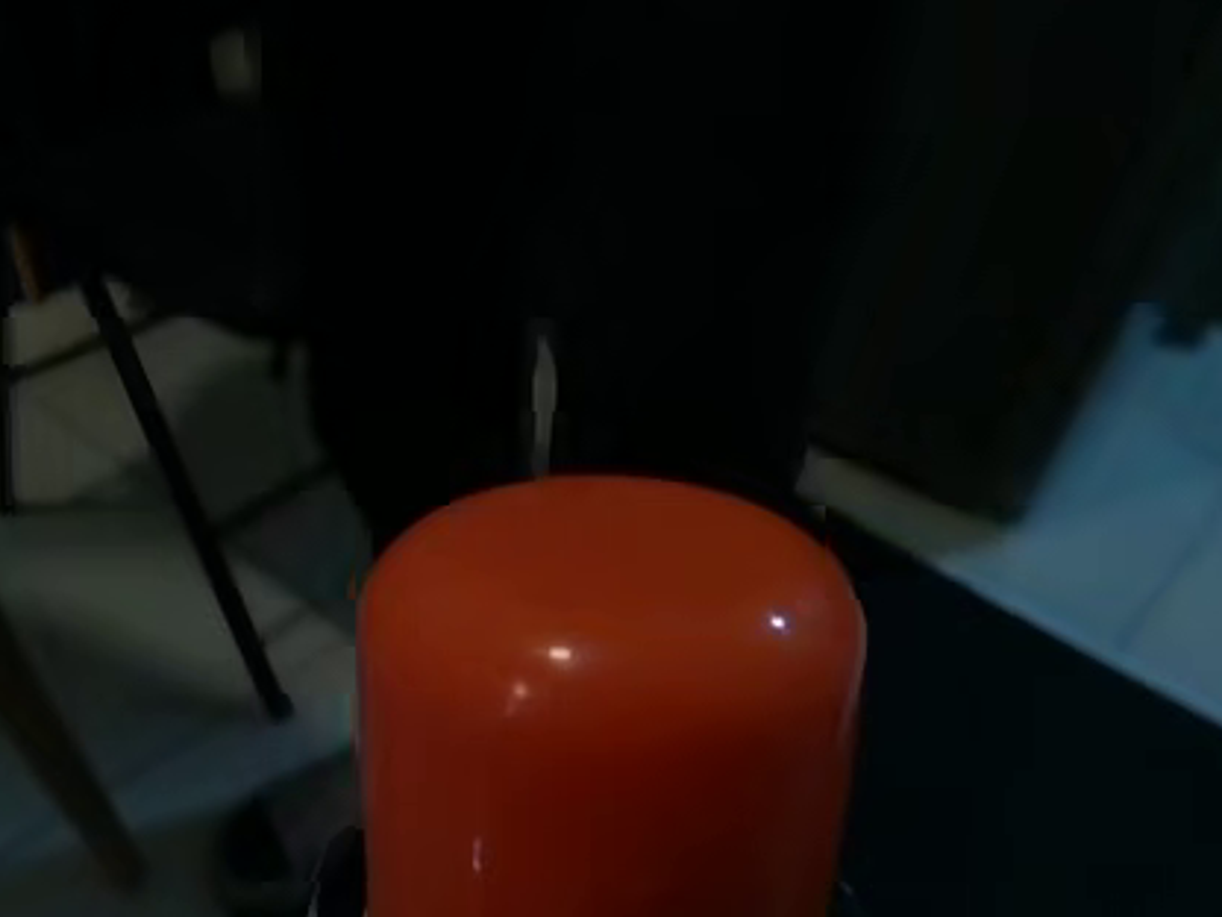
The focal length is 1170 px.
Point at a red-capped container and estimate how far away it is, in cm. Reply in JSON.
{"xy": [609, 668], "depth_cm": 5.7}
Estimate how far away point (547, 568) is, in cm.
6.4
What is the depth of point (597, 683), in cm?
5.7
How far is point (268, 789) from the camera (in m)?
0.94
